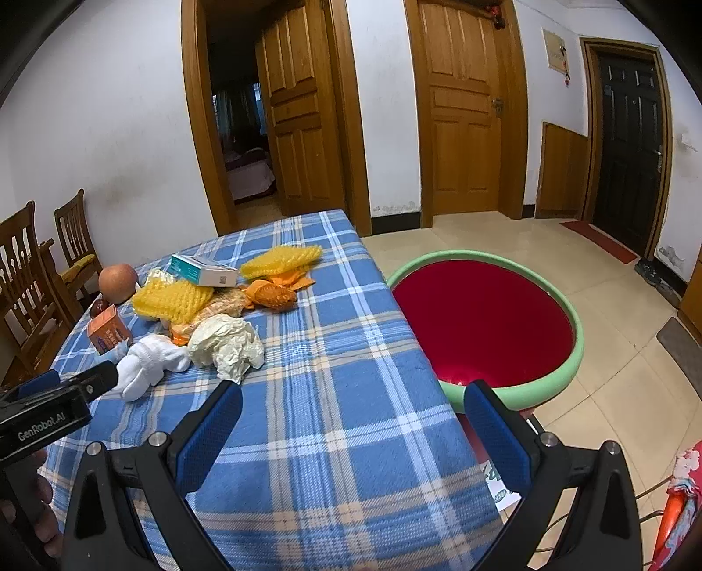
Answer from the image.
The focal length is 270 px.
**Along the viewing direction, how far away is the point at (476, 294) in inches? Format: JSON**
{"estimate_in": 14.5}

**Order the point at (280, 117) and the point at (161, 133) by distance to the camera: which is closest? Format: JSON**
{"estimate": "point at (161, 133)"}

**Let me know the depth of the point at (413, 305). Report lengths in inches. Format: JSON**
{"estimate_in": 14.7}

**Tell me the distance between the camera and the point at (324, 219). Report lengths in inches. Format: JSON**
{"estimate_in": 17.7}

